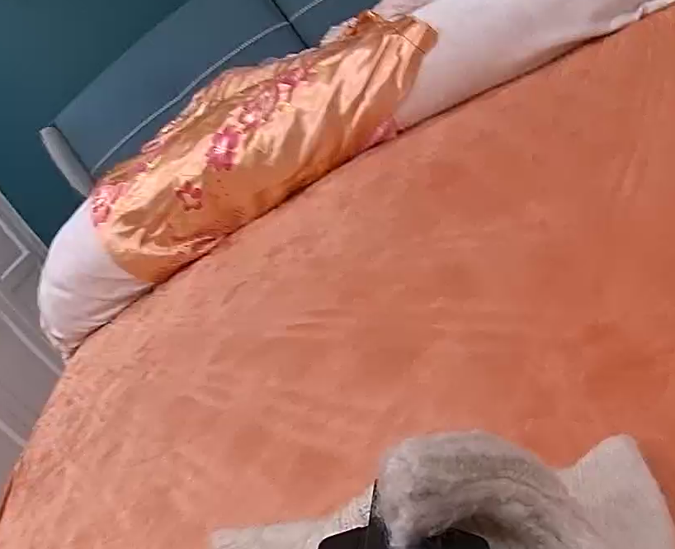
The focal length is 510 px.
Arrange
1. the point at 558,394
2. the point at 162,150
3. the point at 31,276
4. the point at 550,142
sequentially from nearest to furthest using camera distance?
the point at 558,394
the point at 550,142
the point at 162,150
the point at 31,276

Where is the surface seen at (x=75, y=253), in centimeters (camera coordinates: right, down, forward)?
(-55.9, -6.3, 98.1)

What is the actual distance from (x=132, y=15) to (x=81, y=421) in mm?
1498

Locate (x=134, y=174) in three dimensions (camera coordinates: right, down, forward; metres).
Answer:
(-0.406, -0.209, 0.948)

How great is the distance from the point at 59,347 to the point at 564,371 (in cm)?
115.8

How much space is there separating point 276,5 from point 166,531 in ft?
5.371

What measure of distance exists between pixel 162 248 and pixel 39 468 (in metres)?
0.467

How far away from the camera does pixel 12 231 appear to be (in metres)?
1.868

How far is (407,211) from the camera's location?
537mm

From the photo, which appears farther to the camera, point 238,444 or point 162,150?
point 162,150

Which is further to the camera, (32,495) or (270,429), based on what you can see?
(32,495)

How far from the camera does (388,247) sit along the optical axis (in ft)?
1.628

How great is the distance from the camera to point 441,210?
494 millimetres

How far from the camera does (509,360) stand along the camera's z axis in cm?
28.0

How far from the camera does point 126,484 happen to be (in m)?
0.445

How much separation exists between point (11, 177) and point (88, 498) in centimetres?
192.1

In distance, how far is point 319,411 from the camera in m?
0.352

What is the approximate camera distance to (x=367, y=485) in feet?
0.880

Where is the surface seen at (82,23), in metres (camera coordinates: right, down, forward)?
(-0.974, -0.970, 1.567)

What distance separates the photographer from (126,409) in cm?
59.7

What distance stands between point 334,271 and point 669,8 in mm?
780

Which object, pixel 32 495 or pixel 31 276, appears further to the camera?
pixel 31 276

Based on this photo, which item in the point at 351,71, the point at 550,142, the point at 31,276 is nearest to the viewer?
the point at 550,142
